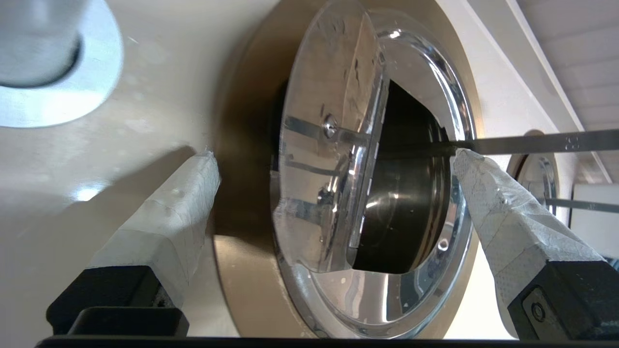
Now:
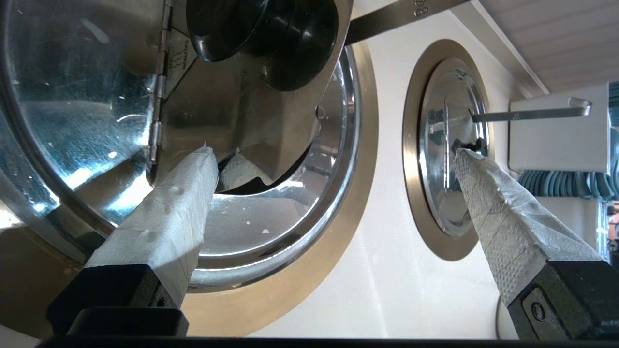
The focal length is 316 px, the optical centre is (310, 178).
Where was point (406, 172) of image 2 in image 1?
hidden
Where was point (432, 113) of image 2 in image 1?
hidden
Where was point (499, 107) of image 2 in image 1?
[566, 190]
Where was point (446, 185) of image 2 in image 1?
hidden
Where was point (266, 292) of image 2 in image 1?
out of view
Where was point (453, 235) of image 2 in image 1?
hidden
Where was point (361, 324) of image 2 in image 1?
out of view
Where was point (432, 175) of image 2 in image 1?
hidden
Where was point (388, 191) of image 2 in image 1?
[481, 271]
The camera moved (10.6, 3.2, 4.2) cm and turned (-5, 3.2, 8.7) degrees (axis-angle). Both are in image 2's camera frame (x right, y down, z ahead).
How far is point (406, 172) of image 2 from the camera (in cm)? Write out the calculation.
Match in image 1: hidden, so can't triangulate
Depth ≈ 36.2 cm
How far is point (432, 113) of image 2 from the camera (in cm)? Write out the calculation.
Match in image 1: hidden, so can't triangulate
Depth ≈ 40.1 cm
